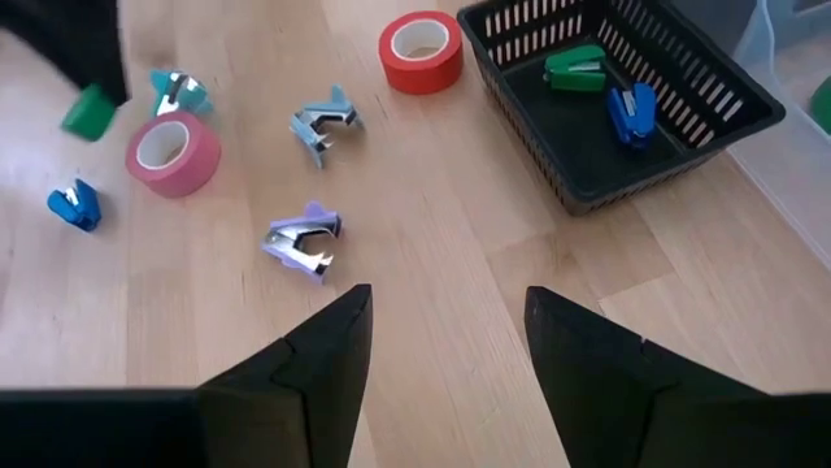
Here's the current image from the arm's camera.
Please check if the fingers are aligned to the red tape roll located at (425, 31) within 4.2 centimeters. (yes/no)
no

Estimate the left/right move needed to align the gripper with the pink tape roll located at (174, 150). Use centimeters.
Roughly 19.5 centimeters to the left.

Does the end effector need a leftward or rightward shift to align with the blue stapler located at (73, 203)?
Left, I think.

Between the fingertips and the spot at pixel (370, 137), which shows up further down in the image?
In the image, the fingertips appear further down.

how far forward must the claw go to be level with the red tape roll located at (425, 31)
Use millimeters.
Still 259 millimeters.

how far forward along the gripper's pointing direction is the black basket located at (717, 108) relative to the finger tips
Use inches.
About 5.8 inches, forward only.

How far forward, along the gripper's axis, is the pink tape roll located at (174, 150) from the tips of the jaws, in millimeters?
It's 227 millimeters.

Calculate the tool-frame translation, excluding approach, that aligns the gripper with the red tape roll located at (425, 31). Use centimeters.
Move the gripper 0.3 centimeters to the left and 8.6 centimeters up.

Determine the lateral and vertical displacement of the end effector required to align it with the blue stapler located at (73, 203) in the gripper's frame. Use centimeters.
The in-plane displacement from the gripper axis to the blue stapler located at (73, 203) amounts to 26.3 centimeters to the left and 3.3 centimeters down.

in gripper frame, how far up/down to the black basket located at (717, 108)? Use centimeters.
The up/down move of the end effector in its own frame that lines it up with the black basket located at (717, 108) is 3.8 centimeters up.

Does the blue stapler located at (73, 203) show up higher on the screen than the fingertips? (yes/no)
Yes.

